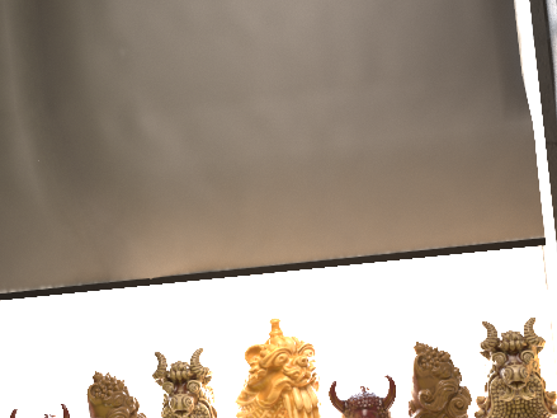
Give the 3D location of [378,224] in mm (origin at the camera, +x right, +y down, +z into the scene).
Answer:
(375, 58, 4327)

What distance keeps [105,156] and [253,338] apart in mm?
971

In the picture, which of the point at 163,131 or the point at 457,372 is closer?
the point at 457,372

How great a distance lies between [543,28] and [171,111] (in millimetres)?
1421

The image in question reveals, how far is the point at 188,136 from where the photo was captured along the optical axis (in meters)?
4.34

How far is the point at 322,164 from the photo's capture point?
4.33 metres

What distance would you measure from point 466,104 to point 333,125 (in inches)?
19.6

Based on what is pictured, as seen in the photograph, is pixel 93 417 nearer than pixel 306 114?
Yes

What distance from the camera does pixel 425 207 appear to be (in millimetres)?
4320

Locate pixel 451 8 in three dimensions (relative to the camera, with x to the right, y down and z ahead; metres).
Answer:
(0.64, -0.75, 4.33)

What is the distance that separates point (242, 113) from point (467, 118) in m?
0.84

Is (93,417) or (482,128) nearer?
(93,417)

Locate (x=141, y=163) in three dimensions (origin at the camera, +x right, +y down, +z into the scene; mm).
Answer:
(-532, -178, 4331)

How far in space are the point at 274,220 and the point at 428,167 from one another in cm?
61

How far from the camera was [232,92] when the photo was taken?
435cm

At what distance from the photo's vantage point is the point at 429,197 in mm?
4322

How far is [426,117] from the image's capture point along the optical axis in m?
4.32

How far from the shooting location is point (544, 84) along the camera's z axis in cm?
431

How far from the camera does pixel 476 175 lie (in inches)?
170

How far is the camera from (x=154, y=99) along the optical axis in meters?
4.35

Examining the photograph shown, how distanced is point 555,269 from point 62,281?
1887mm
